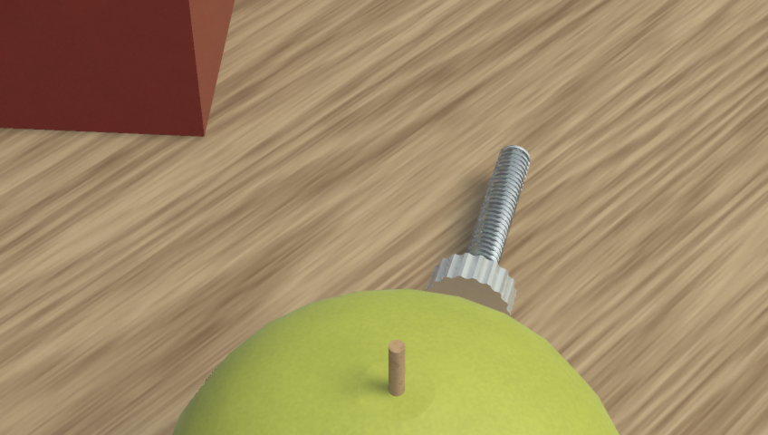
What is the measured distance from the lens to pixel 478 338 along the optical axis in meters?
0.23

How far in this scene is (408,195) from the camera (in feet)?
1.19

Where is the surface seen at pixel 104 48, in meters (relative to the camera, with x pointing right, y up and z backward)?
(-0.067, 0.041, -0.357)

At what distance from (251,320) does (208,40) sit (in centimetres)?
8.1

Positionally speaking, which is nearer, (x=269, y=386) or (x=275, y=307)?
(x=269, y=386)

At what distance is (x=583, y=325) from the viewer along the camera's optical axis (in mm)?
332

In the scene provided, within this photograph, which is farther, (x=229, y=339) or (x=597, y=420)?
(x=229, y=339)

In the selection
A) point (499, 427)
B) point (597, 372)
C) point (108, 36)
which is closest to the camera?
point (499, 427)

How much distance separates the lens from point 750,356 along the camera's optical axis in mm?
326

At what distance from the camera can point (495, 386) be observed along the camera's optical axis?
0.744 ft

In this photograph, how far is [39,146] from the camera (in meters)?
0.37

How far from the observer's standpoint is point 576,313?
335 mm

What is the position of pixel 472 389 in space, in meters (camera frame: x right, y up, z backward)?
(0.013, -0.026, -0.225)

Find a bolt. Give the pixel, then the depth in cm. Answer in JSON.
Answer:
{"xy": [487, 240], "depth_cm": 33.3}

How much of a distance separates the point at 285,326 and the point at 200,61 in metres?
0.14

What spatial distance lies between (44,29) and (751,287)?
177 millimetres

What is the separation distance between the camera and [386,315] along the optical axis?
23.7 centimetres

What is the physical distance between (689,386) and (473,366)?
106mm
